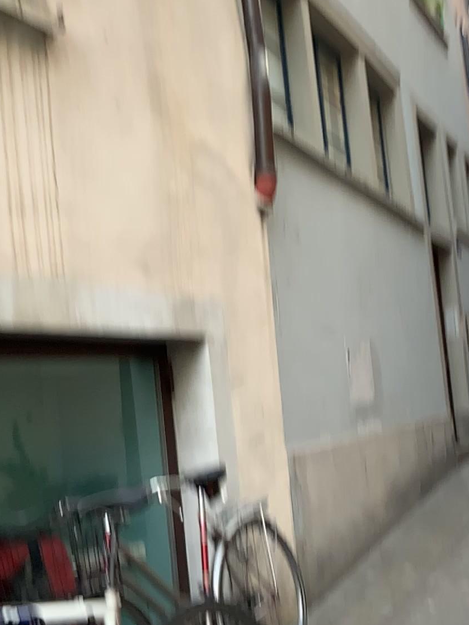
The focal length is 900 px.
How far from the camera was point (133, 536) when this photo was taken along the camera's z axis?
3.90m

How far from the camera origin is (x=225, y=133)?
452 cm

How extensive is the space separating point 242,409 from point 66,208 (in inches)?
56.4

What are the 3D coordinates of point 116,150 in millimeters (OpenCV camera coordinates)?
(-459, -635, 3592)

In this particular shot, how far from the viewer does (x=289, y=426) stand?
477 cm

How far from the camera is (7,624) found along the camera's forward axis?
260 centimetres

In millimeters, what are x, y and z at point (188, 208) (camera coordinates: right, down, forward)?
(-203, -456, 4014)

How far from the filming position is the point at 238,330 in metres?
4.33

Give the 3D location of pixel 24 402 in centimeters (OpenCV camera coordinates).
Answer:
(-93, 40, 405)

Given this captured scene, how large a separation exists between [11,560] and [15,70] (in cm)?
164

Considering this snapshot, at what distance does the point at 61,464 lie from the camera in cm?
412

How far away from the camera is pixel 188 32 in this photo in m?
4.28

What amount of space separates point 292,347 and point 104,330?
1753 millimetres

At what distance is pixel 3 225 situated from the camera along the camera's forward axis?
3.00 meters

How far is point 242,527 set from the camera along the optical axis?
3962 millimetres
